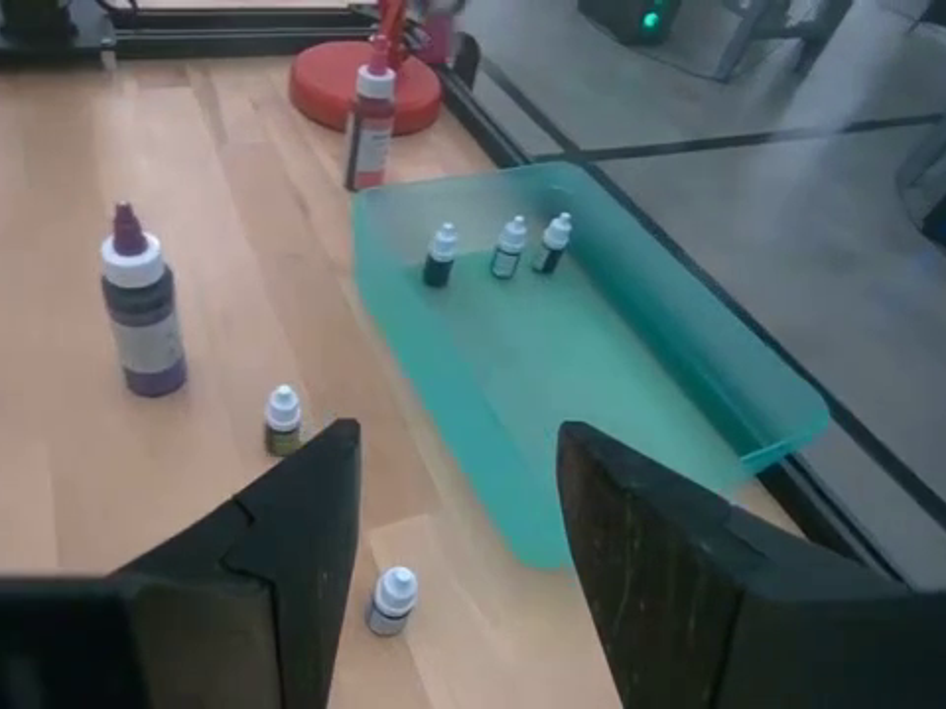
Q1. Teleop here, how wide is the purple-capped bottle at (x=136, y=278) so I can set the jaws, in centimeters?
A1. 3.2

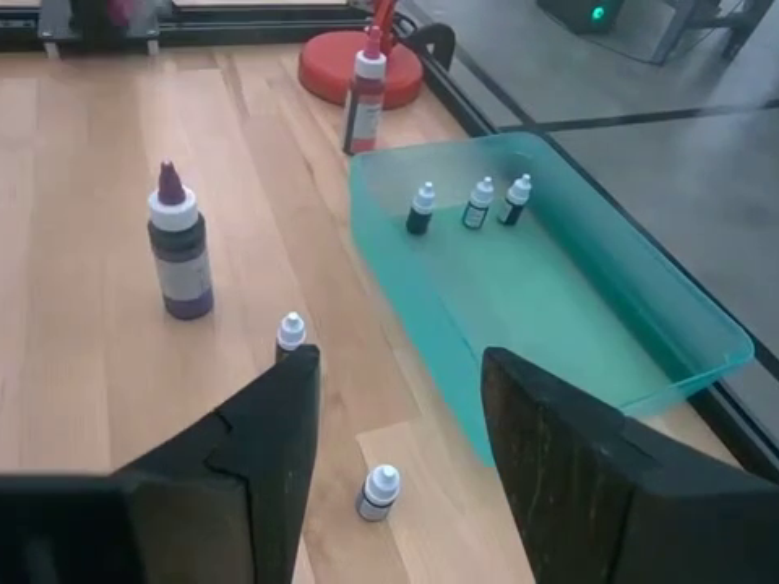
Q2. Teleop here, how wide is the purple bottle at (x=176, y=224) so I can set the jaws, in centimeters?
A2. 3.2

